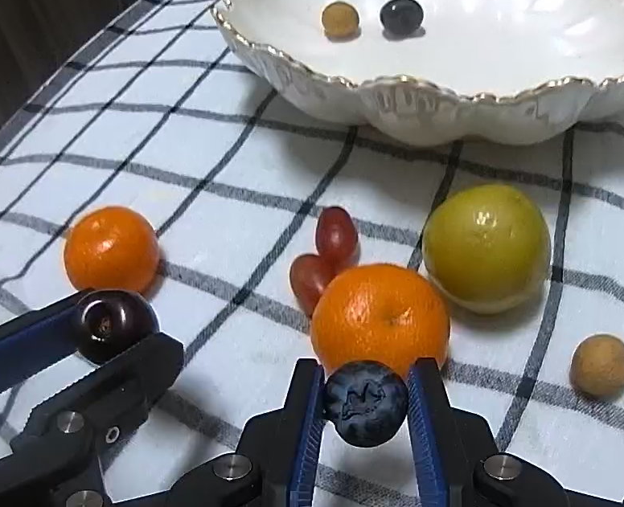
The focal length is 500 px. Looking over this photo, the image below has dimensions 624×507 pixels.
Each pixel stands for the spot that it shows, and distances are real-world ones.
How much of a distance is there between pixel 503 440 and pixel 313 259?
0.324 feet

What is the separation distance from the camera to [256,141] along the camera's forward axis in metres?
0.27

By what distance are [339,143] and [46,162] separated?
19.7cm

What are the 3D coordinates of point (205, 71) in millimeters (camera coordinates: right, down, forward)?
(-76, -126, 324)

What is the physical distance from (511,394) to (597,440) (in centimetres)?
3.6

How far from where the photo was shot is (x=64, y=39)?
0.91 m

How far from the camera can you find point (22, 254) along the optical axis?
24.6 cm

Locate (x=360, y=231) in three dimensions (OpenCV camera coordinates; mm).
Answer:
(21, -10, 219)

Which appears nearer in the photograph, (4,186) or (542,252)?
(542,252)

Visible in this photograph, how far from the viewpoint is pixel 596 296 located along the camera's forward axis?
0.573 ft

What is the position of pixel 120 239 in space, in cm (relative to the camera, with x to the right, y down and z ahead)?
(-8.1, -0.5, 19.9)

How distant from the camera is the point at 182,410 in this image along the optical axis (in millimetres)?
178

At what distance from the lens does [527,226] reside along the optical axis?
6.12 inches

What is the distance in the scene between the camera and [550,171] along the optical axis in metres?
0.22

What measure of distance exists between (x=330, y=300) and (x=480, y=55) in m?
0.21

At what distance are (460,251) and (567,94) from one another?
75mm

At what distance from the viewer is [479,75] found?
0.873 ft

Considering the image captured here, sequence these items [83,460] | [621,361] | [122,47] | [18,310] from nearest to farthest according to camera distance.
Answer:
[83,460]
[621,361]
[18,310]
[122,47]

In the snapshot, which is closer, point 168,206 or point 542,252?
point 542,252

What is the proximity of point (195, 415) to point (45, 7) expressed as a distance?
100.5 cm

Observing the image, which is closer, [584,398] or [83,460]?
[83,460]

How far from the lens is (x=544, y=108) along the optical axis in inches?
6.71

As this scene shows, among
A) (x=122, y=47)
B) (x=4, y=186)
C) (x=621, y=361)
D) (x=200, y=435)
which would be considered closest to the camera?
(x=621, y=361)
